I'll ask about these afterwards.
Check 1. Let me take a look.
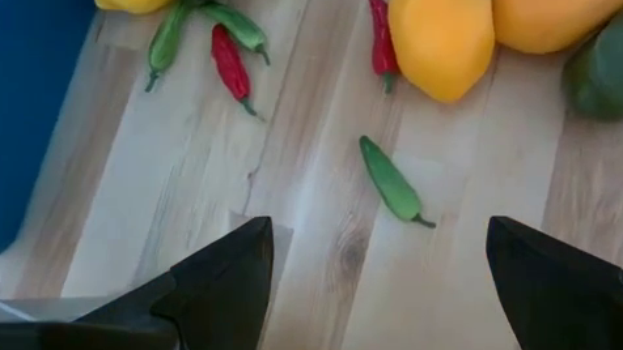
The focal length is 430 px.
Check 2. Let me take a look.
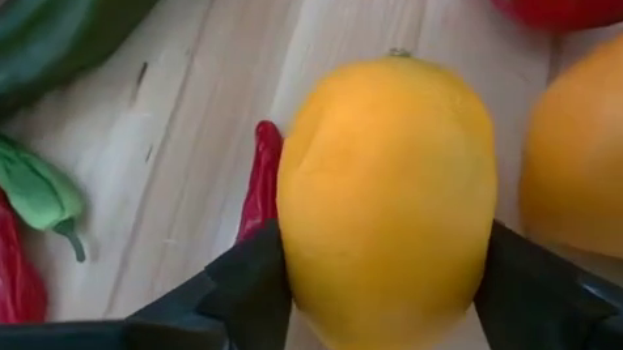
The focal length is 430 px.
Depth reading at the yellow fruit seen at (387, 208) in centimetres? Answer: 8.2
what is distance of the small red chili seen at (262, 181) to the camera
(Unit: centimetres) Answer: 13.4
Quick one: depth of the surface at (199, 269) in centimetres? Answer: 13.7
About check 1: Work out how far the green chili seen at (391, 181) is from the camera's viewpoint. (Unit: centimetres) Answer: 23.1
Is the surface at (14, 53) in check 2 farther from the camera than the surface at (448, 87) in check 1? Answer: Nope.
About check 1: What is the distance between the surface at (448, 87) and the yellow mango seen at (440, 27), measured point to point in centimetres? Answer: 3.1
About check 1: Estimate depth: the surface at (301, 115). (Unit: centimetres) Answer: 25.8
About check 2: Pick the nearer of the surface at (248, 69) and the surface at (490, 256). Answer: surface at (490, 256)
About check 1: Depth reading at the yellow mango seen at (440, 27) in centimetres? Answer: 20.2
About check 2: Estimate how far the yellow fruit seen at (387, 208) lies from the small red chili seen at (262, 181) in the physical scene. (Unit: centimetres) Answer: 6.0
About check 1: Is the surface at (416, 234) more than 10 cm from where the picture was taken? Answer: Yep.
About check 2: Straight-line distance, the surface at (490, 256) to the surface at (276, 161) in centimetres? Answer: 7.3
